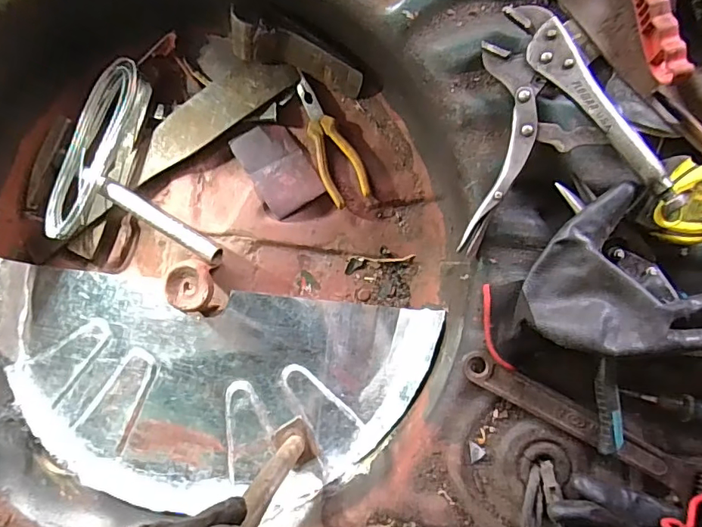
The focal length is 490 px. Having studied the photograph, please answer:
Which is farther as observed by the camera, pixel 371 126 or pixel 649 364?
pixel 371 126

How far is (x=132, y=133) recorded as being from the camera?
62.0 centimetres

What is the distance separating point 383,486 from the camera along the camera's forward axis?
0.47 metres

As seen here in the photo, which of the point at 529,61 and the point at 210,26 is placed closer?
the point at 529,61

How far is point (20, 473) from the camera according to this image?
0.56 metres

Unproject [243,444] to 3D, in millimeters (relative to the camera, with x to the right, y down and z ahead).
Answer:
(-126, 214, 590)

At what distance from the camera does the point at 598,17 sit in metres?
0.41

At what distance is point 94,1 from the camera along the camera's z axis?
0.55 m

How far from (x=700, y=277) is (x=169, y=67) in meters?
0.62

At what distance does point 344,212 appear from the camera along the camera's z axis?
1.970 ft

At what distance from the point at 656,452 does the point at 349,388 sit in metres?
0.32

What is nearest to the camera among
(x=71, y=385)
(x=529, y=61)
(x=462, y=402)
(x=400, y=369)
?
(x=529, y=61)

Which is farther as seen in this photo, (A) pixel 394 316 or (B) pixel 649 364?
(A) pixel 394 316

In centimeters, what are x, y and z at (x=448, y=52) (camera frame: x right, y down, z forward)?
(8.9, -19.2, 44.3)

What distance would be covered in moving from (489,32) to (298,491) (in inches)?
20.48

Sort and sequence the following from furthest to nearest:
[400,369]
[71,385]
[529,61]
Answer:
[71,385], [400,369], [529,61]

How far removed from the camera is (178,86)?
0.63 metres

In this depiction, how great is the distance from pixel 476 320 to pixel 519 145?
0.16 meters

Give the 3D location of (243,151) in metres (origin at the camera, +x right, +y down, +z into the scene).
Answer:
(-0.129, -0.135, 0.601)

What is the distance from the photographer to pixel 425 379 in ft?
1.79

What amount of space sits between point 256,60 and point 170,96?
0.13 meters

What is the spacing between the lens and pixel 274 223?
1.936ft

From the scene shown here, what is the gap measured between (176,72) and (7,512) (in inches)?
20.35
